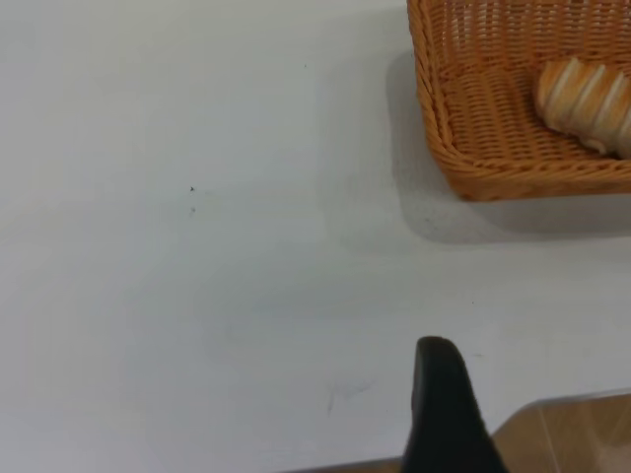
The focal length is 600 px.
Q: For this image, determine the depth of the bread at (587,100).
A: Seen from the camera, the bread at (587,100) lies at a depth of 471 mm.
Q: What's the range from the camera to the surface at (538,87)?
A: As far as I can tell, the surface at (538,87) is 493 mm from the camera.
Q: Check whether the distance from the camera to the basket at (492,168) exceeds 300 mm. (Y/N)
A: Y
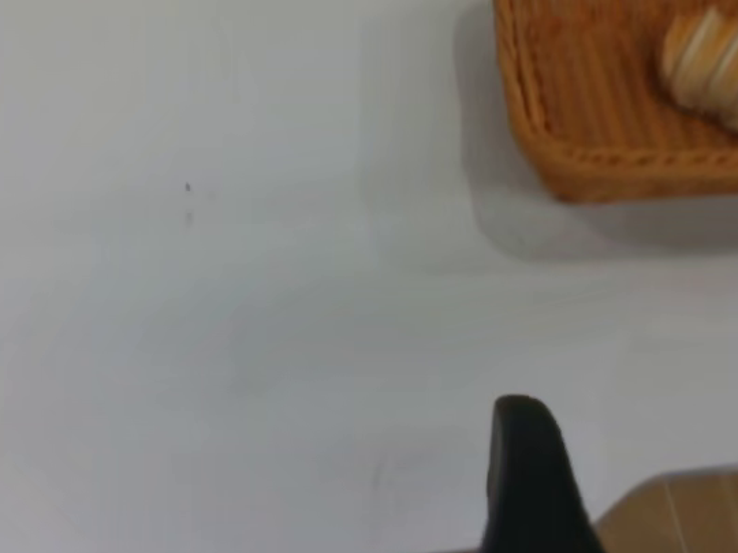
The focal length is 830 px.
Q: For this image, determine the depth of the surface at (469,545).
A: Seen from the camera, the surface at (469,545) lies at a depth of 421 mm.
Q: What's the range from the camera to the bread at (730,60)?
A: As far as I can tell, the bread at (730,60) is 476 mm from the camera.
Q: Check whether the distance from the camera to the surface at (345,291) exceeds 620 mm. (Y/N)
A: N
